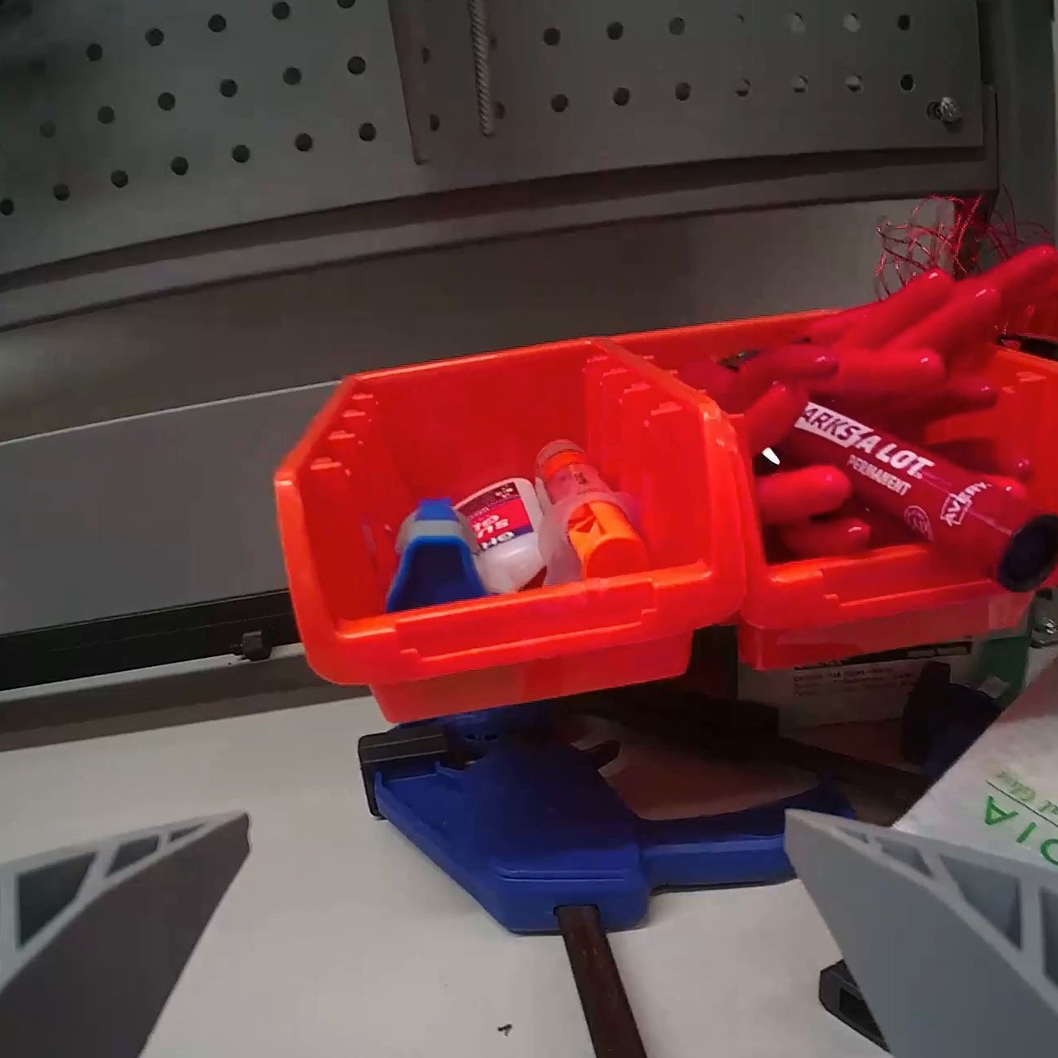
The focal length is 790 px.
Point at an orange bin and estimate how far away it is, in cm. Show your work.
Location: (329, 489)
Edges: (286, 563), (748, 488)
Size in pixels = sqrt((748 - 286)^2 + (563 - 488)^2) = 468 px
Physical size: about 10.6 cm
Depth = focal length * physical size / size in pixels = 790 * 10.6 / 468 = 17.9 cm
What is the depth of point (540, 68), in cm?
29.4
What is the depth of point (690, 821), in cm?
25.8
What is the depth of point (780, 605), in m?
0.187
